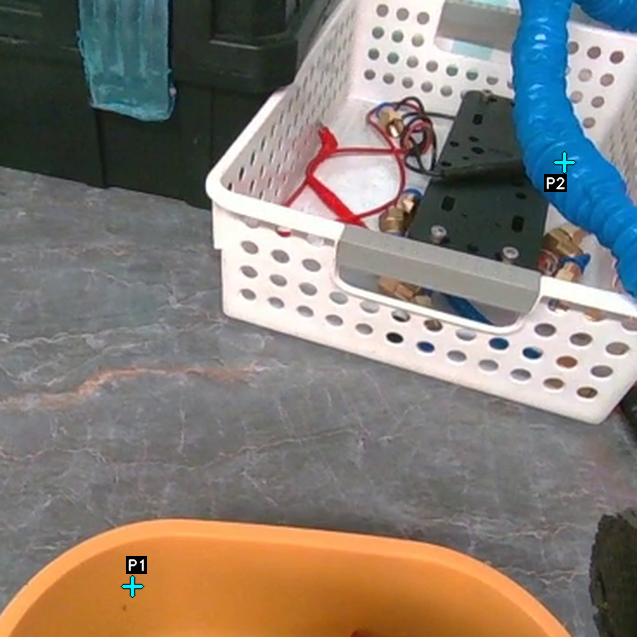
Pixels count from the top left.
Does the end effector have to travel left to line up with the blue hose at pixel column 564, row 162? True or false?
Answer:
False
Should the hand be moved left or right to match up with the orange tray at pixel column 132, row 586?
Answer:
Left
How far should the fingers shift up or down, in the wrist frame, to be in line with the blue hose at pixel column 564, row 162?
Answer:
Up by 0.3 inches
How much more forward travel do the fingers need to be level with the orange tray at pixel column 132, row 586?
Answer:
2.9 inches
